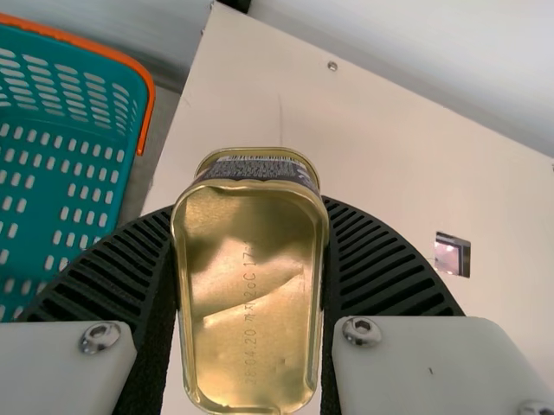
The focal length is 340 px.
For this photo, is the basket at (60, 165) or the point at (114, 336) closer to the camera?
the point at (114, 336)
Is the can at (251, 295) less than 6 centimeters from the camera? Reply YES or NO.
NO
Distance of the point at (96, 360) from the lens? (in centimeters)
6.1 centimeters
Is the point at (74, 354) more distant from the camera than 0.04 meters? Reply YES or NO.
YES
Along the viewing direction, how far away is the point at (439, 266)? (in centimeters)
43.9 centimeters
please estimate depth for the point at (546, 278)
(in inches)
19.8 inches
